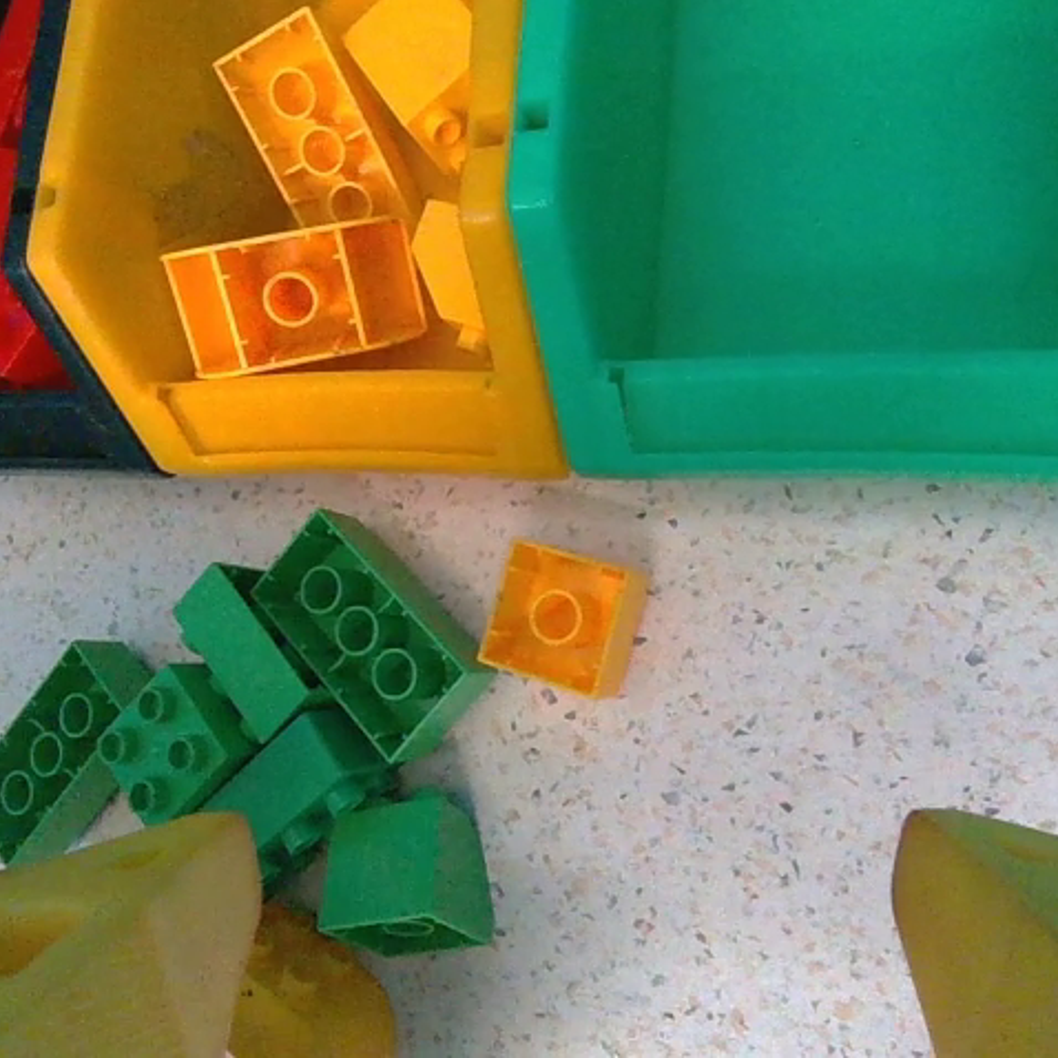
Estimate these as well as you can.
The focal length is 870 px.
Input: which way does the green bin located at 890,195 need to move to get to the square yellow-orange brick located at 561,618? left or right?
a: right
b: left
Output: b
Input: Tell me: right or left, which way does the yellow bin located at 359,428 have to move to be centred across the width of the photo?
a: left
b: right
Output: b
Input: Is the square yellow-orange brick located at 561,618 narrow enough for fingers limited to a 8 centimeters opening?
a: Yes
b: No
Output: a
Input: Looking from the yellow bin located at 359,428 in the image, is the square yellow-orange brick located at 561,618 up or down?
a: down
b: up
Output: a
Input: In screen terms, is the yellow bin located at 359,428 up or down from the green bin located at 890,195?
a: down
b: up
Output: a
